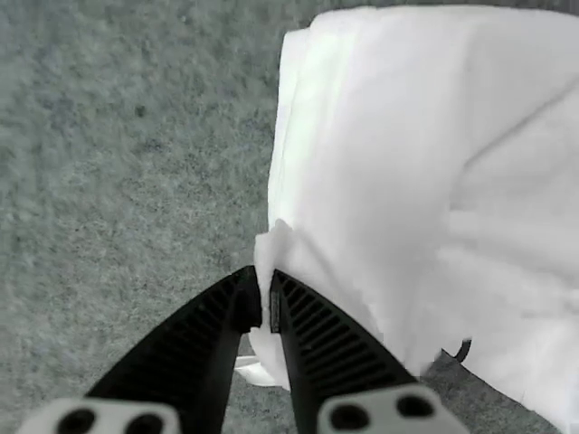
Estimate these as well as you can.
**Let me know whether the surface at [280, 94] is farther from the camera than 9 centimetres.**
Yes.

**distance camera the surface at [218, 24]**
15.3 centimetres.

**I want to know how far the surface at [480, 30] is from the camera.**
It's about 14.1 centimetres away.

